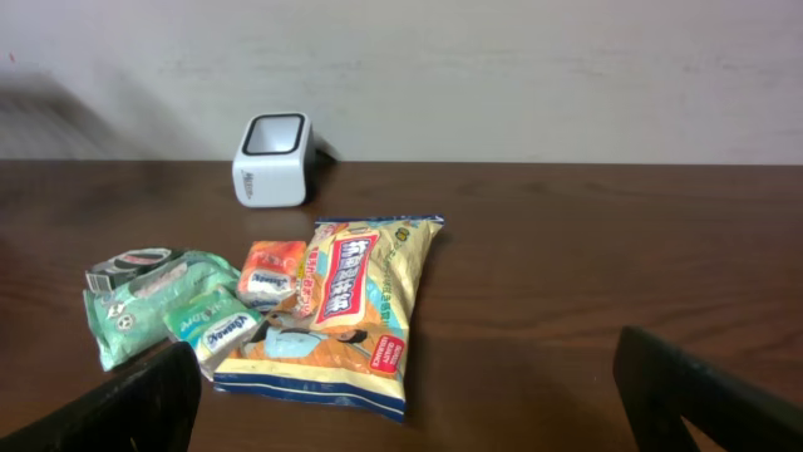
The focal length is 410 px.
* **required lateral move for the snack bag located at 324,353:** Left
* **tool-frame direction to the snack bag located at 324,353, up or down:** Down
